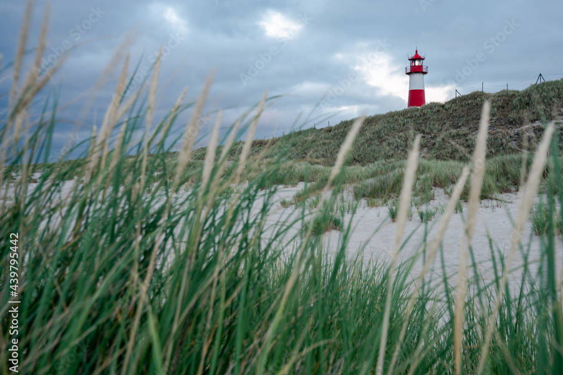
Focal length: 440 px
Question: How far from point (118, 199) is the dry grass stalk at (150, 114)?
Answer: 17.4 cm

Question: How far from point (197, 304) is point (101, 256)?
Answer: 20.3 cm

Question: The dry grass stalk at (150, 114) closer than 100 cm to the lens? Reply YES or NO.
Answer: YES

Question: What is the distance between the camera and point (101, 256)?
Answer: 83.5 cm

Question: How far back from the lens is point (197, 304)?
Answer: 83.8 cm

